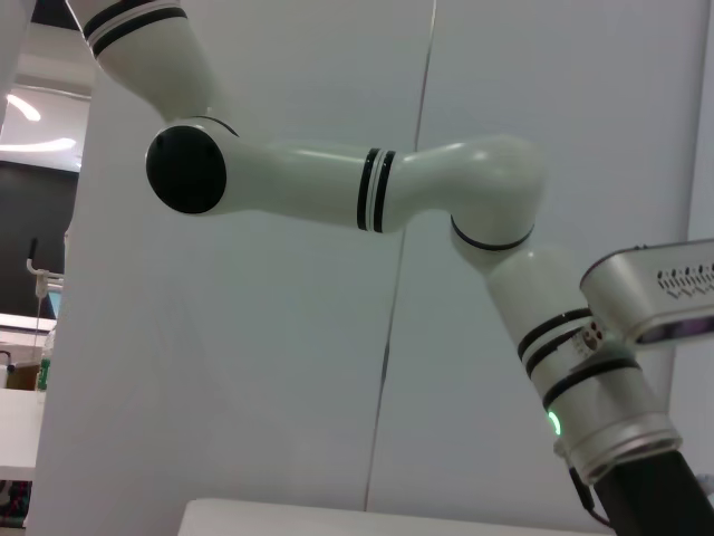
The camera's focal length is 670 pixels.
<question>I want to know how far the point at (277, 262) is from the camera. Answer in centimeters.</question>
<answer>Approximately 80.2 centimeters.</answer>
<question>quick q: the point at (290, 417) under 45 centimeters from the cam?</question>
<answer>nope</answer>
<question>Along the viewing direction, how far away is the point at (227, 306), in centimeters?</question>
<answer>79.3 centimeters from the camera.</answer>
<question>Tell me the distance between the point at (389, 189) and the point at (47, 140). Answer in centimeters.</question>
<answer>Around 512.4 centimeters, point to point.</answer>
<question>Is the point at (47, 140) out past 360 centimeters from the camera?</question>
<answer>yep</answer>
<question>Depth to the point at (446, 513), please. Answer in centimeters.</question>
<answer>The camera is 84.9 centimeters from the point at (446, 513).</answer>
